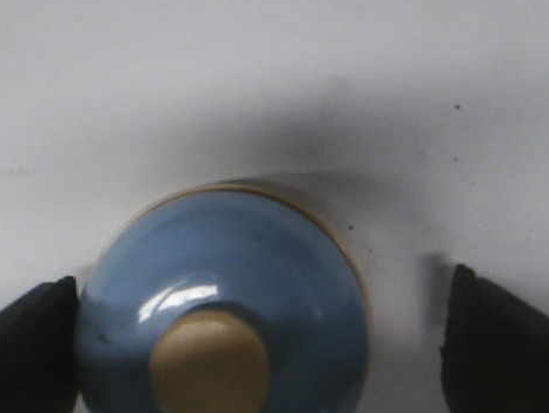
**Question:** Roughly how much farther back than the spot at pixel column 497, row 349 is the spot at pixel column 24, row 187, in mm?
**Answer:** 43 millimetres.

**Question:** Find the distance between the spot at pixel column 46, row 11 and the camera. Use mm.
**Answer:** 139 millimetres.

**Question:** Can you tell me whether the spot at pixel column 204, row 34 or the spot at pixel column 318, row 256 is closer to the camera?
**Answer:** The spot at pixel column 318, row 256.

**Question:** Estimate the true distance between the spot at pixel column 24, row 187 and the spot at pixel column 280, row 124. Use mm.
**Answer:** 63 millimetres.

**Question:** Estimate how far from the lens the spot at pixel column 308, row 39 is. Use mm.
**Answer:** 140 millimetres.

**Question:** Is the spot at pixel column 280, row 124 less than 200 millimetres away from where the picture was taken?
**Answer:** Yes.

